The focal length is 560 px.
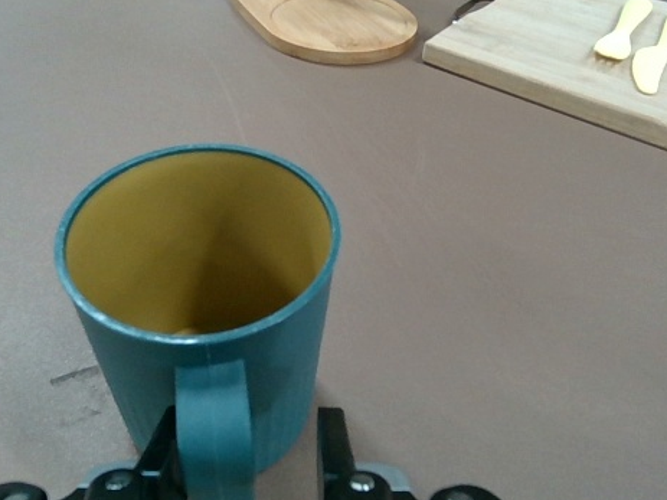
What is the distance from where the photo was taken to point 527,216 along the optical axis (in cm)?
33.0

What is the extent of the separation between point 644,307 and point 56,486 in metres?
0.276

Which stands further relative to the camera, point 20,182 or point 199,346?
point 20,182

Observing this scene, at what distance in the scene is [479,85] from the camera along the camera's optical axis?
441mm

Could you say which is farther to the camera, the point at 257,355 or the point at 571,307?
the point at 571,307

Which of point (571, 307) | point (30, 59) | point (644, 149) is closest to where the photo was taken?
point (571, 307)

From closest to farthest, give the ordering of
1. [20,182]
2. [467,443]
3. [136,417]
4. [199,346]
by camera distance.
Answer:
[199,346], [136,417], [467,443], [20,182]

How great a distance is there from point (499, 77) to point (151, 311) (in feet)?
1.088

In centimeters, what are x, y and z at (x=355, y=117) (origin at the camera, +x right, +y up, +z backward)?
(1.5, 9.3, -39.4)

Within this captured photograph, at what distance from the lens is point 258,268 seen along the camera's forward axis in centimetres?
21.7

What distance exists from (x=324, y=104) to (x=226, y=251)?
0.219m

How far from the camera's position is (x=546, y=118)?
1.351 feet

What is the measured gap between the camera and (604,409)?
0.242m

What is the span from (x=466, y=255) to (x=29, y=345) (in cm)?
21.8

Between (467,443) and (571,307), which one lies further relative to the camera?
(571,307)

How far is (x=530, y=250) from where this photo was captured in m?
0.311

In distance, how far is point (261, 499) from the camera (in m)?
0.201

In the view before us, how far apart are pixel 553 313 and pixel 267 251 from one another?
5.97 inches

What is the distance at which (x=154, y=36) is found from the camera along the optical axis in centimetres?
46.4

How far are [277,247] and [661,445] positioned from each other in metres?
0.173

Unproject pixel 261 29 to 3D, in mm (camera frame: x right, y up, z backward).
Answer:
(-62, 190, -475)

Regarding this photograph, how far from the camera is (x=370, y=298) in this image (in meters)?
0.275

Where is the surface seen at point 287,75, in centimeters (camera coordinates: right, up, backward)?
(-3.6, 13.5, -43.1)
